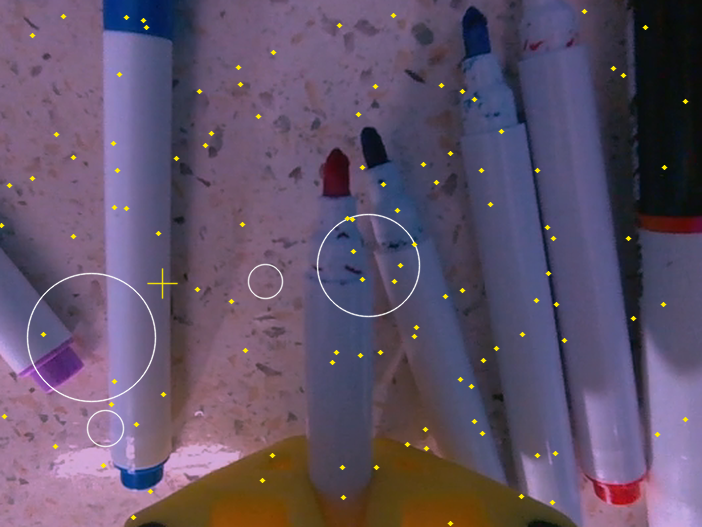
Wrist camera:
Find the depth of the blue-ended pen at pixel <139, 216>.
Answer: The blue-ended pen at pixel <139, 216> is at a depth of 3.0 in.
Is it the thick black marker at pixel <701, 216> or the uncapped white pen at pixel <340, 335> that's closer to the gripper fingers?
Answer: Comparing distances from the fingertips to the thick black marker at pixel <701, 216> and to the uncapped white pen at pixel <340, 335>, the shorter one belongs to the uncapped white pen.
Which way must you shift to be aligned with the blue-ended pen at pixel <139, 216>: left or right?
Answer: The blue-ended pen at pixel <139, 216> lies to the gripper's left.
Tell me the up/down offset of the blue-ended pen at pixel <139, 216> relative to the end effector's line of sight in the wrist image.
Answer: Aligning the fingers with the blue-ended pen at pixel <139, 216>, as seen in the wrist camera, takes a vertical move of 1.8 in up.
